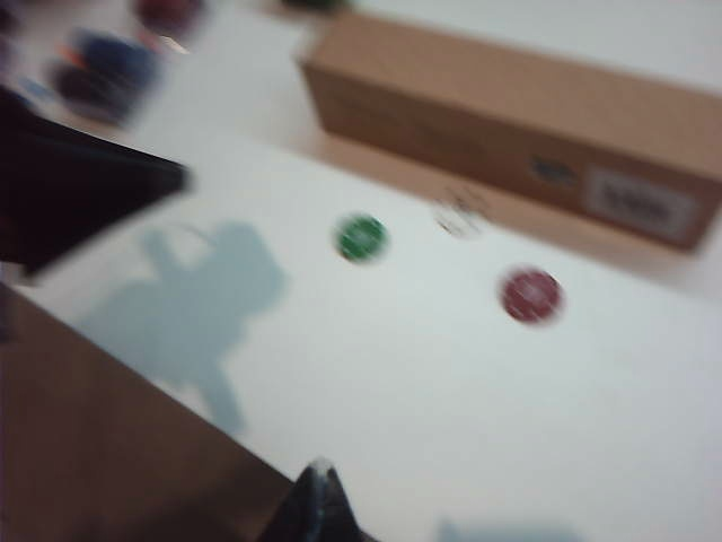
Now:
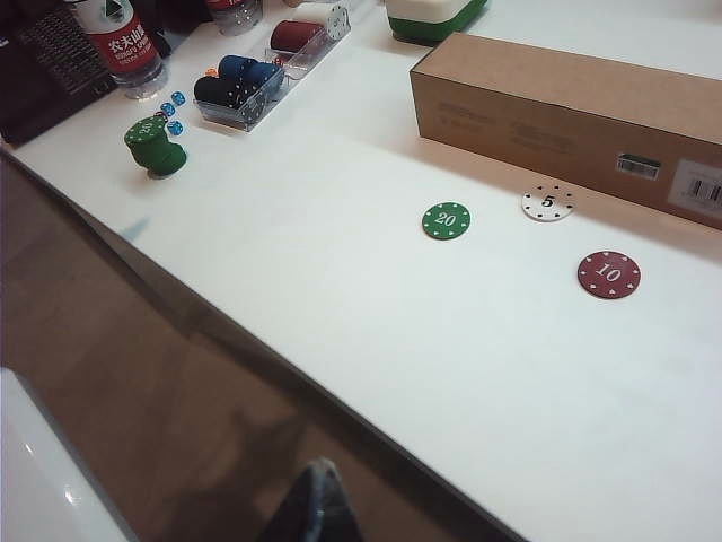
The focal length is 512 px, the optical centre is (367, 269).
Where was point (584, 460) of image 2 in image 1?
[512, 505]
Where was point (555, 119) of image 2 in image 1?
[462, 122]
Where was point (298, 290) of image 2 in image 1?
[200, 333]
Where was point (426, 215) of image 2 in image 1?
[339, 232]
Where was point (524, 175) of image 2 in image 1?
[434, 177]
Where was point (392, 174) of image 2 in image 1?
[292, 180]
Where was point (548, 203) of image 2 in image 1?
[464, 213]
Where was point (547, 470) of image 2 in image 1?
[477, 520]
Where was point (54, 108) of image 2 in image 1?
out of view
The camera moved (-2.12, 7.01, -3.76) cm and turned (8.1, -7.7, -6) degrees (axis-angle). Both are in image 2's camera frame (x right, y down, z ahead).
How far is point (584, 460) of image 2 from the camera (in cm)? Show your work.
Same point in image 1: (512, 505)
Lens distortion: small
Corrected for the turn = (512, 505) rotated by (-8.1, 7.7, 6) degrees = (572, 634)
Disparity in y = 634 - 460 = 174 px
Pixels from centre = 634 - 269 = 365 px
Depth = (focal length × move down - pixels from centre × move ahead) / disparity = (512 × 7.01 - 365 × (-3.76)) / 174 = (3589.12 - (-1372.4)) / 174 = 4961.52 / 174 = 28.5 cm
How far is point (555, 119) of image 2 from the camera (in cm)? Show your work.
Same point in image 1: (462, 122)
Lens distortion: small
Corrected for the turn = (462, 122) rotated by (-8.1, 7.7, 6) degrees = (543, 208)
Disparity in y = 208 - 119 = 89 px
Pixels from centre = 208 - 269 = -61 px
Depth = (focal length × move down - pixels from centre × move ahead) / disparity = (512 × 7.01 - (-61) × (-3.76)) / 89 = (3589.12 - 229.36) / 89 = 3359.76 / 89 = 37.8 cm
